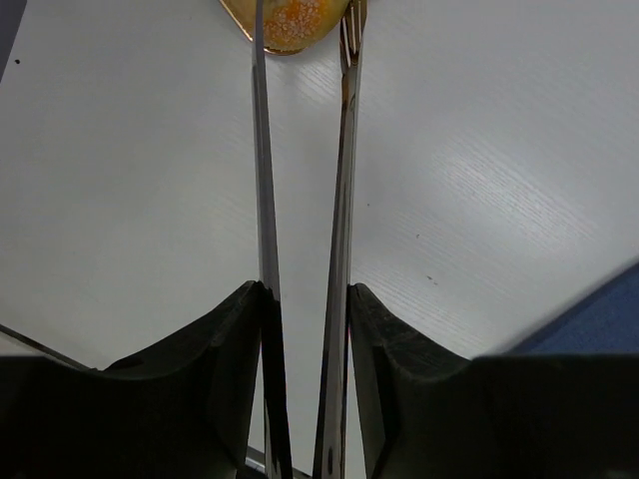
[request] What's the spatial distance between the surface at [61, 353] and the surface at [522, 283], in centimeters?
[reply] 41 centimeters
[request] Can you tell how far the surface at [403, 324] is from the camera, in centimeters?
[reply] 10 centimeters
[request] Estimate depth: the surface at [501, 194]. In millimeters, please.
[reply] 301 millimeters
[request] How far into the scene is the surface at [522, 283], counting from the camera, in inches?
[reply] 13 inches
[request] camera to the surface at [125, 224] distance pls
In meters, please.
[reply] 0.31 meters
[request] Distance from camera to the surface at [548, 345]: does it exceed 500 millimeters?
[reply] no
